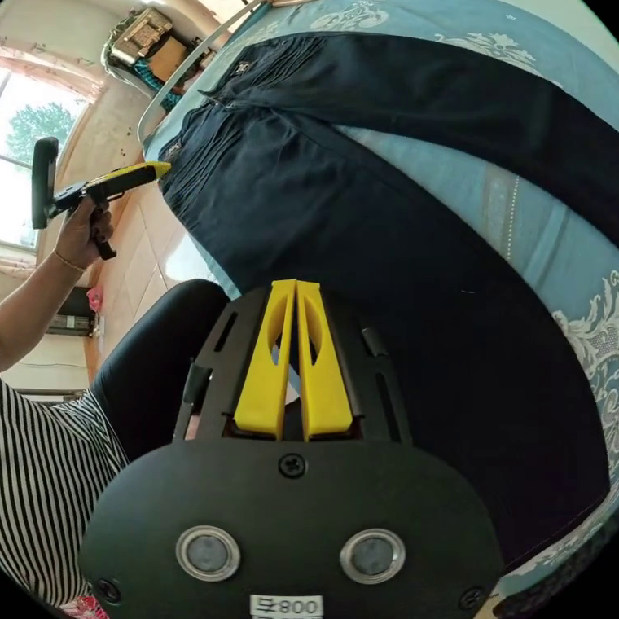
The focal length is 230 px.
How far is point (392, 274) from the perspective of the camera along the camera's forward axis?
25.5cm

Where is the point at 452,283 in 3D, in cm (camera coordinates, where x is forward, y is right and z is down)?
(22.4, 15.8, -2.5)

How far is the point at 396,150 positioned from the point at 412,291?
0.693 feet

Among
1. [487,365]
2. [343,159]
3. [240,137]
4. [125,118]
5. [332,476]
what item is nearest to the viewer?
[332,476]

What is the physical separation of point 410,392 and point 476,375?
0.075 meters

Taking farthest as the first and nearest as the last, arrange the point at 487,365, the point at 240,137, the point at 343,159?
the point at 240,137
the point at 343,159
the point at 487,365

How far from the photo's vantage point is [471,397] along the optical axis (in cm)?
20.5

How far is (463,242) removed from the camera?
221 mm

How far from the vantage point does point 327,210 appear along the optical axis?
0.976 ft

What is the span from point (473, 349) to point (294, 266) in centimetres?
24.3

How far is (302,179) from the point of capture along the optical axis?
0.320 metres

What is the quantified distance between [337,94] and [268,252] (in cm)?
33.5

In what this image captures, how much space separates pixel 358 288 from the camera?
271 mm

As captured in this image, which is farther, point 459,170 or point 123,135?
point 123,135

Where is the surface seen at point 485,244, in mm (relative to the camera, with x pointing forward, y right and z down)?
(211, 202, -68)

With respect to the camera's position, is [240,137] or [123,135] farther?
[123,135]

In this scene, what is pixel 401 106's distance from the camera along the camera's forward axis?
0.258 metres

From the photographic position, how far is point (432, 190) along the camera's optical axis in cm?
24.7

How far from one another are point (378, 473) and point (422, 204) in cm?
28.5

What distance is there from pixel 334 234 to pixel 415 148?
0.180 m

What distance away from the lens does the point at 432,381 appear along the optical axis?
8.93 inches

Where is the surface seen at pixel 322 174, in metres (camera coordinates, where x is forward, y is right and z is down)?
(0.306, 0.021, -0.201)

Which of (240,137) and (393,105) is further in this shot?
(240,137)
